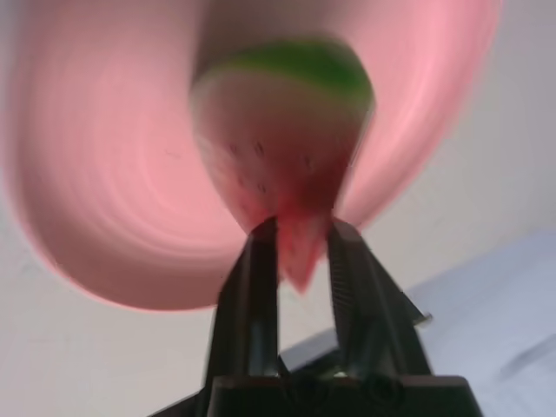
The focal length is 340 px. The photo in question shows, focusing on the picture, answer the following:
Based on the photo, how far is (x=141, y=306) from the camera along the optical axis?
0.19 metres

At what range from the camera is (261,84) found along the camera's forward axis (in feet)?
0.35

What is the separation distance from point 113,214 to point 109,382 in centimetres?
17.7

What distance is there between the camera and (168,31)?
0.333 feet

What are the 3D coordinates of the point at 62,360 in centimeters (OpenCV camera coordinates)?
(-12.5, 9.0, 20.1)

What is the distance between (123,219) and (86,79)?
6.4 cm

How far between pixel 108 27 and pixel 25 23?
1.9 cm

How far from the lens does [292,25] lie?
0.370ft

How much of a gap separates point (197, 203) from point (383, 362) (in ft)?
0.32

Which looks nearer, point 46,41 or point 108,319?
point 46,41

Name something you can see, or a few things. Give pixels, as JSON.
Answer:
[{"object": "watermelon wedge", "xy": [278, 148]}]

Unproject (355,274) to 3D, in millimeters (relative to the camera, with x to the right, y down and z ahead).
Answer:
(23, 18, 93)

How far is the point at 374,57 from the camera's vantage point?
14.1cm

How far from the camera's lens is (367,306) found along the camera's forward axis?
8.4 cm

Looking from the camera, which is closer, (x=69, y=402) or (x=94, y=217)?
(x=94, y=217)

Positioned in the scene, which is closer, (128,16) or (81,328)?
(128,16)

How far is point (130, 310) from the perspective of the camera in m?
0.19

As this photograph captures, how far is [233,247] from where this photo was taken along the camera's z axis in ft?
0.59
